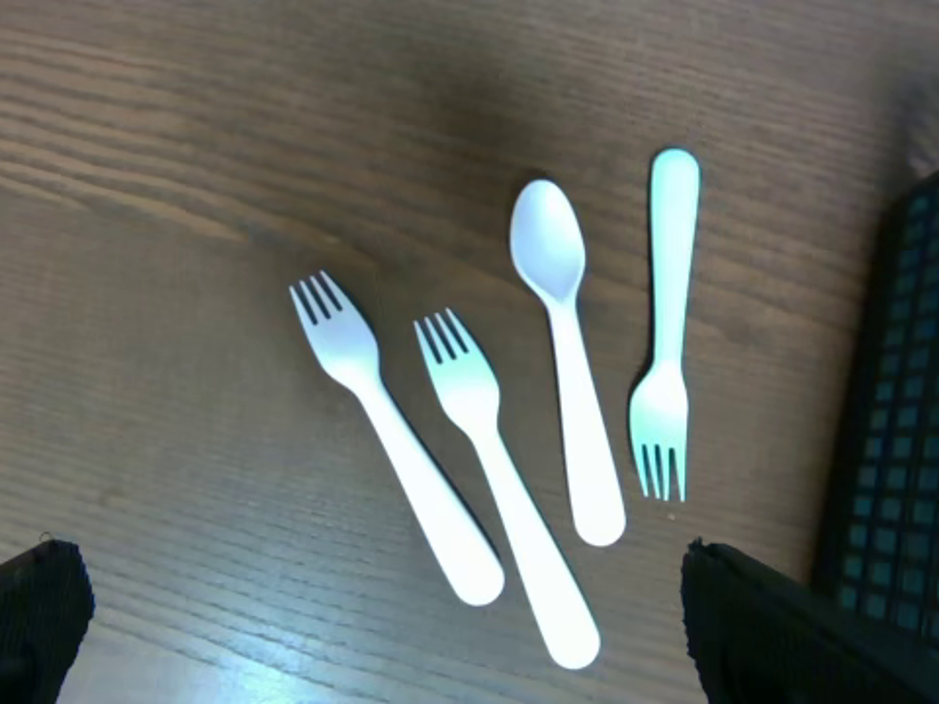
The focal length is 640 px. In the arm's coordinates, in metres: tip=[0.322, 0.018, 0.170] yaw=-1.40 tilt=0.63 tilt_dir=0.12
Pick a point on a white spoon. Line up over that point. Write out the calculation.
White spoon: at (550, 253)
Spot straight below the gripper: (357, 503)
Offset right in the picture ≈ 0.086 m
Offset up in the picture ≈ 0.112 m
Picture right, in the arm's axes = (cos(yaw), sin(yaw)) = (cos(-1.40), sin(-1.40)) = (0.170, -0.985)
Picture up, in the arm's axes = (-sin(yaw), cos(yaw)) = (0.985, 0.170)
Move = offset right · picture right + offset up · picture up = 0.086 · (0.170, -0.985) + 0.112 · (0.985, 0.170) = (0.125, -0.066) m
New position = tip + move = (0.322, 0.018) + (0.125, -0.066) = (0.447, -0.048) m
Length of the move = √(0.125² + (-0.066)²) = 0.141 m
Lined up before moving (within 0.02 m)? 0.141 ≥ 0.02, so no
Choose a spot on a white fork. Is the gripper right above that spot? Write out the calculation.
White fork: at (658, 401)
Spot straight below the gripper: (357, 503)
Offset right in the picture ≈ 0.130 m
Offset up in the picture ≈ 0.044 m
Picture right, in the arm's axes = (cos(yaw), sin(yaw)) = (cos(-1.40), sin(-1.40)) = (0.170, -0.985)
Picture up, in the arm's axes = (-sin(yaw), cos(yaw)) = (0.985, 0.170)
Move = offset right · picture right + offset up · picture up = 0.130 · (0.170, -0.985) + 0.044 · (0.985, 0.170) = (0.065, -0.121) m
New position = tip + move = (0.322, 0.018) + (0.065, -0.121) = (0.387, -0.103) m
Length of the move = √(0.065² + (-0.121)²) = 0.137 m
Lined up (within 0.02 m)? 0.137 ≥ 0.02, so no
